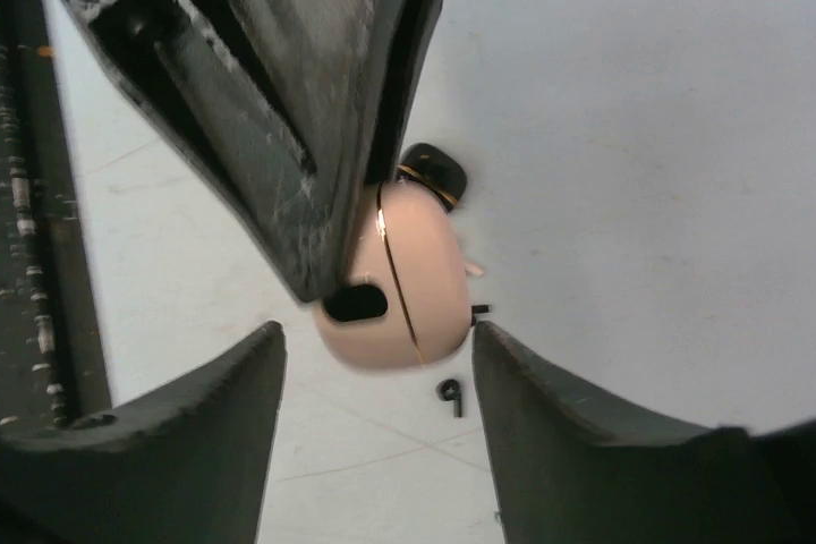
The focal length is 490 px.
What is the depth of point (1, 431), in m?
0.312
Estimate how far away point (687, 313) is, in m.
0.403
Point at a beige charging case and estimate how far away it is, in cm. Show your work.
Pixel: (393, 322)
Edge pixels: (372, 188), (400, 366)
Apparent size = sqrt((400 - 372)^2 + (366 - 188)^2) = 180 px
Actual size ≈ 4.9 cm
Distance = focal length * actual size / apparent size = 490 * 4.9 / 180 = 13.3 cm
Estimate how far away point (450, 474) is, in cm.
36.2
